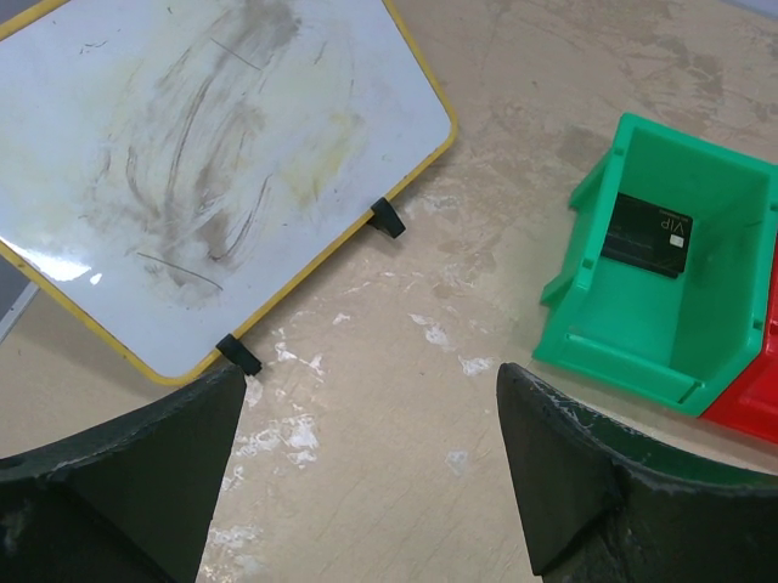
To centre the green bin @ (x=654, y=334) in the shot, which way should the camera pan, right or left?
Answer:
Right
After the wrist spins the camera 180 degrees about its viewing axis, where does the black card @ (x=649, y=236) appear, right or left?
Answer:
Left
Would a gripper entering from the right border of the photo reach the green bin @ (x=654, y=334) sooner than one entering from the left border?
Answer:
Yes
